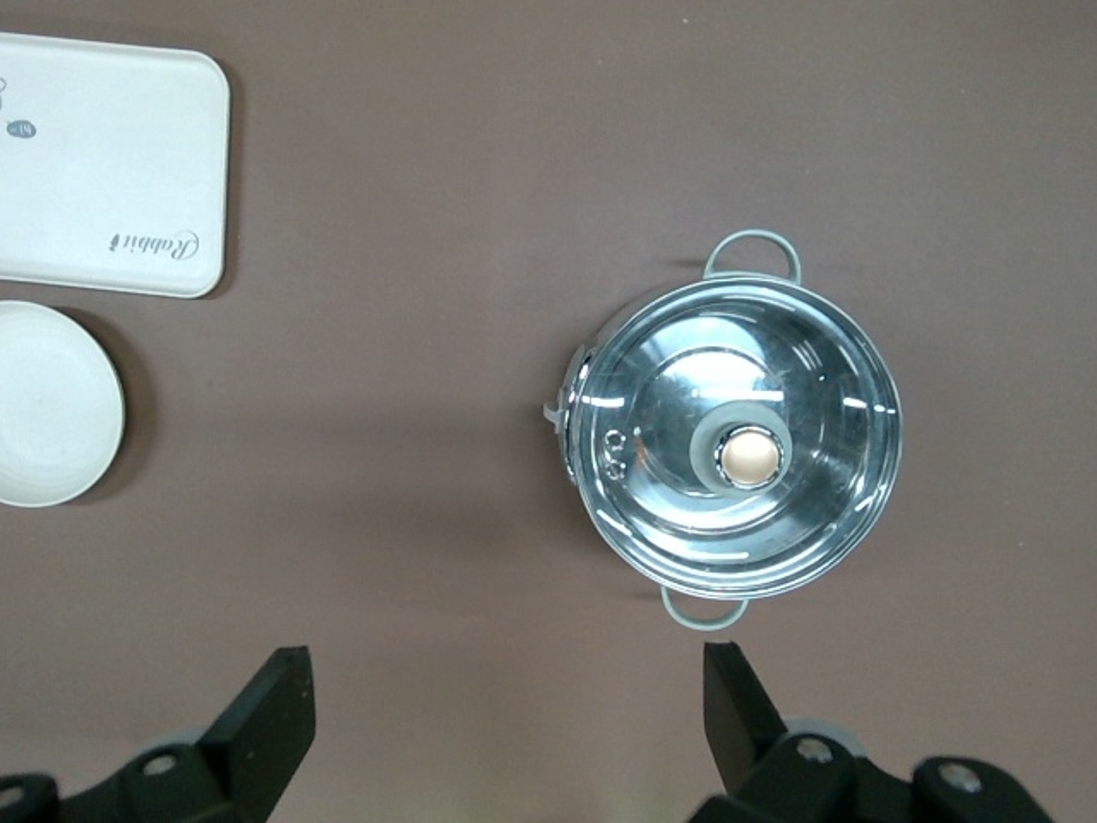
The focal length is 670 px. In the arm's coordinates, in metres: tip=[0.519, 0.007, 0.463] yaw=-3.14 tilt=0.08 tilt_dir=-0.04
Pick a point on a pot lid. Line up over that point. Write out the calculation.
Pot lid: pixel (737, 420)
Going straight down, the gripper lands at: (570, 440)
Error right in the picture ≈ 0.115 m
Error up in the picture ≈ 0.023 m
Picture right, in the arm's axes = (cos(yaw), sin(yaw)) = (cos(-3.14), sin(-3.14)) = (-1.000, -0.002)
Picture up, in the arm's axes = (-sin(yaw), cos(yaw)) = (0.002, -1.000)
Move = error right · picture right + error up · picture up = 0.115 · (-1.000, -0.002) + 0.023 · (0.002, -1.000) = (-0.115, -0.023) m
New position = tip + move = (0.519, 0.007) + (-0.115, -0.023) = (0.404, -0.016) m
Length of the move = √((-0.115)² + (-0.023)²) = 0.117 m
Already lined up (within 0.02 m)? 0.117 ≥ 0.02, so no
